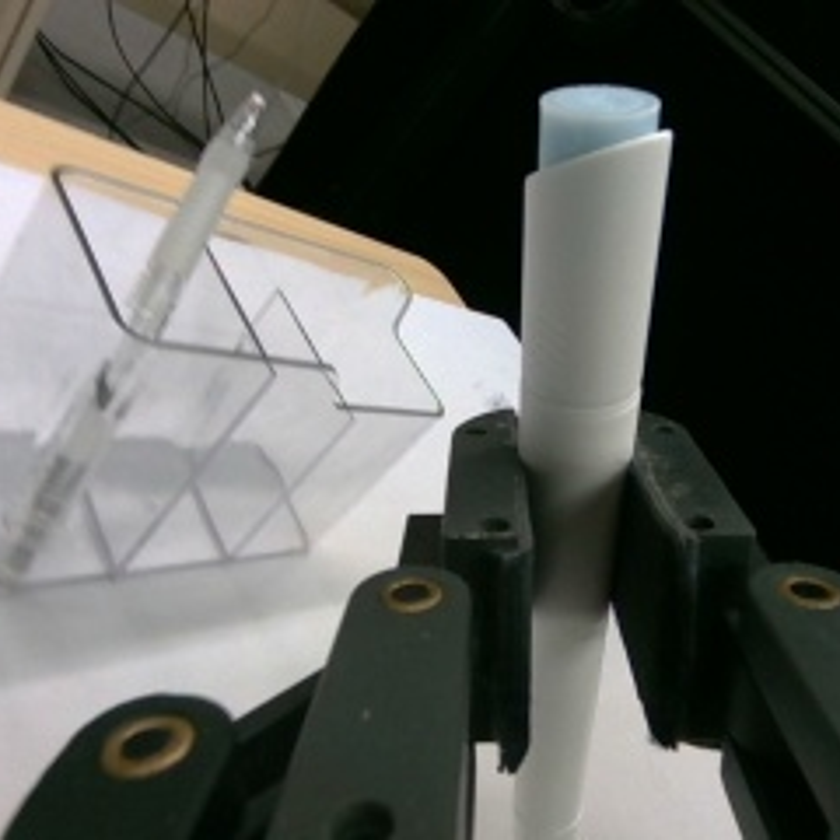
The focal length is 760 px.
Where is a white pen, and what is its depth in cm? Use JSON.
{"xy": [82, 439], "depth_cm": 17.8}
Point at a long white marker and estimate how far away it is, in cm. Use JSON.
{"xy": [596, 183], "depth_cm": 7.4}
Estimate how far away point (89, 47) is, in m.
1.915
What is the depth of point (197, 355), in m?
0.176
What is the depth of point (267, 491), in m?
0.246
